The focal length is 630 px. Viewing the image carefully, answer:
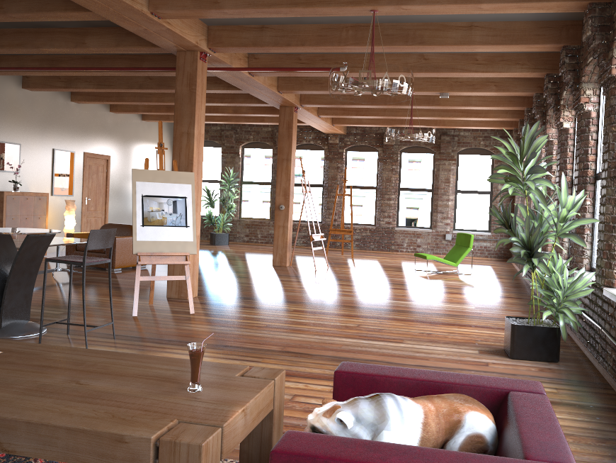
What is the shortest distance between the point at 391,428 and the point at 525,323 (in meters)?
3.91

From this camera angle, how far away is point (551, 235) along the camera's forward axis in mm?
5678

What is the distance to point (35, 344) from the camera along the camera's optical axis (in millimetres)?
3109

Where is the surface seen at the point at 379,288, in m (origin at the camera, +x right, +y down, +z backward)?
(1.10, 0.88, -9.60)

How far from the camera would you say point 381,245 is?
1654 centimetres

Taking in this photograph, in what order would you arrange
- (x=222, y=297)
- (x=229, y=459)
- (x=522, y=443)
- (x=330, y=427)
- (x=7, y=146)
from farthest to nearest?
(x=7, y=146), (x=222, y=297), (x=229, y=459), (x=330, y=427), (x=522, y=443)

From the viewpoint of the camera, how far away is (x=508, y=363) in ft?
17.5

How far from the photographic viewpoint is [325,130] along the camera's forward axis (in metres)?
15.7

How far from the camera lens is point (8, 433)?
6.96 feet

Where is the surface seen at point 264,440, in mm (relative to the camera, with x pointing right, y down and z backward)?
(-184, 886, -2700)

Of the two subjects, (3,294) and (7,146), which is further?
(7,146)

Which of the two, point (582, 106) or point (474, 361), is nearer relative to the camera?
point (474, 361)

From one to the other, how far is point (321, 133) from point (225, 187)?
2931 millimetres

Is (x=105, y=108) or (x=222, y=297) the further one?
(x=105, y=108)

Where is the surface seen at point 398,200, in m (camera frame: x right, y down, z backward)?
(2.39, -0.83, -16.53)

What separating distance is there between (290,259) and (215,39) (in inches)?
220

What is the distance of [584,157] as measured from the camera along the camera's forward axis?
6.62m

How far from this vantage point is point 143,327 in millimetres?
6161

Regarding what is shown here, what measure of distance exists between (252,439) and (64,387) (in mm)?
795

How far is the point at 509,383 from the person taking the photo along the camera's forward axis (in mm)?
2572

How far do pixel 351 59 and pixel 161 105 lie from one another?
22.3ft

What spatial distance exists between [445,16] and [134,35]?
153 inches

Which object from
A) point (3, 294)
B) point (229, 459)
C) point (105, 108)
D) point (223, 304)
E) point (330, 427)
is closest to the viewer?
point (330, 427)
